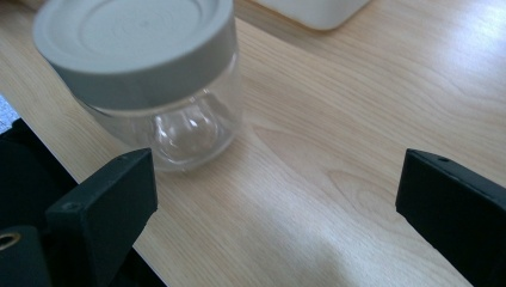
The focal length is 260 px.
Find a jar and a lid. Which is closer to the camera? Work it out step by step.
Jar: pixel (127, 78), depth ≈ 8.6 cm
Lid: pixel (133, 36), depth ≈ 10.6 cm
Depths: 8.6 < 10.6
Closer to the camera: jar
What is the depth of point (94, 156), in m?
0.168
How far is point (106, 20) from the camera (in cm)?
11.2
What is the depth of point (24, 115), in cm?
18.9
